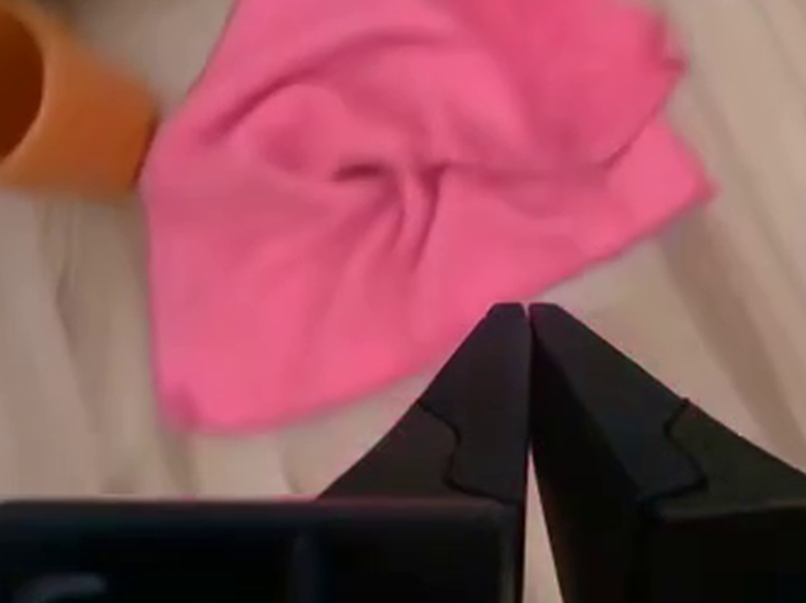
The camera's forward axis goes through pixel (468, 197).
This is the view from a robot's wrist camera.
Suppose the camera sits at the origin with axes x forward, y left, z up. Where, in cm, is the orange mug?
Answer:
(39.0, 23.0, 4.8)
